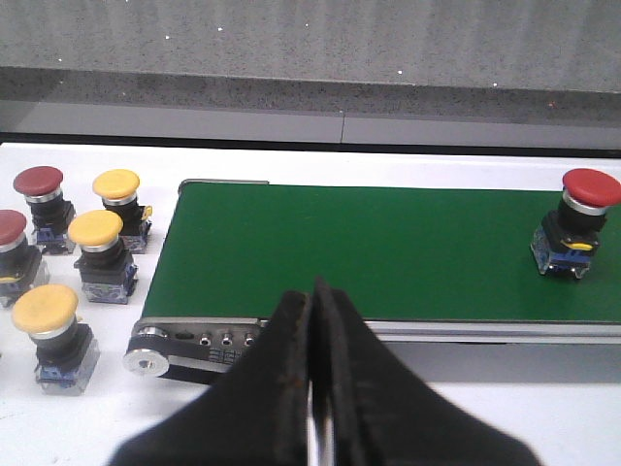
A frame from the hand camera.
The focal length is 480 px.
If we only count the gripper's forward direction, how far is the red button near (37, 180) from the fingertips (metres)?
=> 0.295 m.
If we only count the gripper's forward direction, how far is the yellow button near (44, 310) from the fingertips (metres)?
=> 0.170 m.
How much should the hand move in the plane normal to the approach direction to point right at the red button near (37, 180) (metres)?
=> 0.226 m left and 0.044 m down.
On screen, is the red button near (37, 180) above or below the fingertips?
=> Above.
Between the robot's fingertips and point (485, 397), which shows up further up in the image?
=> The robot's fingertips.
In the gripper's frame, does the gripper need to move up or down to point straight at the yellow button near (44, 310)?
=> Down.
